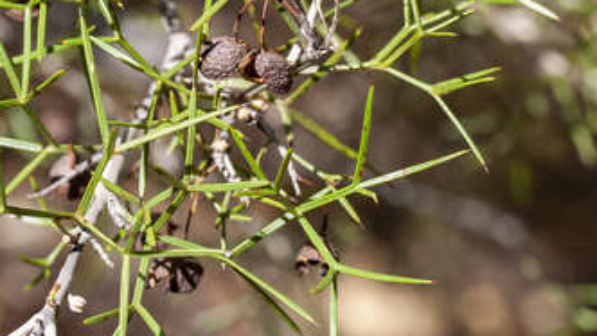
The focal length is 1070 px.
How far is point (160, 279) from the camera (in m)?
0.186
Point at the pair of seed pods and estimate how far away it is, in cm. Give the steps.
Position in the image: (247, 60)
Endpoints: (204, 45), (292, 74)
Size in pixels = √((292 − 204)² + (74 − 45)²) = 93 px
Physical size ≈ 1.5 cm
Depth = focal length × physical size ÷ size in pixels = 1070 × 1.5 ÷ 93 = 17.3 cm
